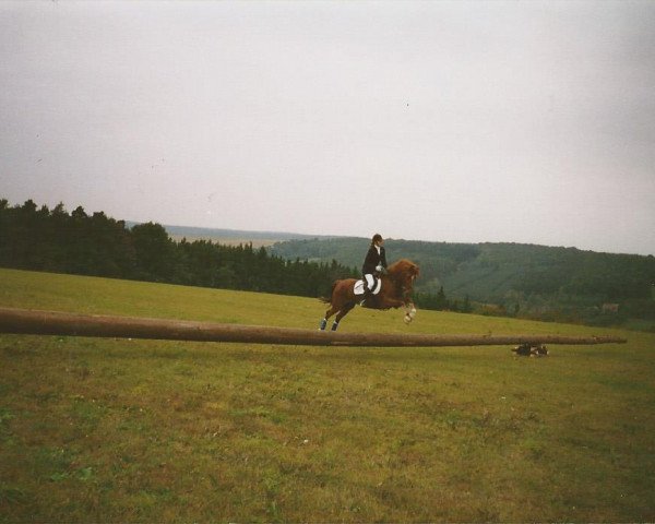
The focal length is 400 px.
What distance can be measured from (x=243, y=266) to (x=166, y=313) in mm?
63947

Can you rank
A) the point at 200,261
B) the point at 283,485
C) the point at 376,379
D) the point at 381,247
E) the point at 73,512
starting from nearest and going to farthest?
the point at 73,512 < the point at 283,485 < the point at 376,379 < the point at 381,247 < the point at 200,261

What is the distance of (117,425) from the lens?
513cm

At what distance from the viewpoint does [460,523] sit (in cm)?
405

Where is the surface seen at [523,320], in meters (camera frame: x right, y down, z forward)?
(17.41, 5.19, 35.59)

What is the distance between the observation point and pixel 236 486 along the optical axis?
4.15m

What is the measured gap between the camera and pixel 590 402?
9164 mm

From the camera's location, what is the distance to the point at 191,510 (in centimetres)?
368

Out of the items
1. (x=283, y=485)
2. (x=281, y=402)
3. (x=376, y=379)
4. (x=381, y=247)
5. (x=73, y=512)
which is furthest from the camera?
(x=381, y=247)

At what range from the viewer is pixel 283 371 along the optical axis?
348 inches

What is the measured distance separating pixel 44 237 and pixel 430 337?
5937 centimetres

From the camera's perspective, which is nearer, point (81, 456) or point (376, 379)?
point (81, 456)

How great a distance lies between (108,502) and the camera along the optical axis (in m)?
3.63

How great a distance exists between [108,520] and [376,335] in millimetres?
8583

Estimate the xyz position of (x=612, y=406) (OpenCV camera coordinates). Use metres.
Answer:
(6.41, 3.25, 9.00)

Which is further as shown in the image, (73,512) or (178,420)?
(178,420)

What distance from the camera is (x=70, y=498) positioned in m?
3.59

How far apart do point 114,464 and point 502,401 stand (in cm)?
744

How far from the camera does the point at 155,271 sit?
212ft

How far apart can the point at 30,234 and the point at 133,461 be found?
6219 cm

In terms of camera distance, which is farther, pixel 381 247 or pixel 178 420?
pixel 381 247

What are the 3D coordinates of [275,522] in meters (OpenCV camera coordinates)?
(-0.48, 2.41, 3.71)

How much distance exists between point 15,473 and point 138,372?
3.62 meters
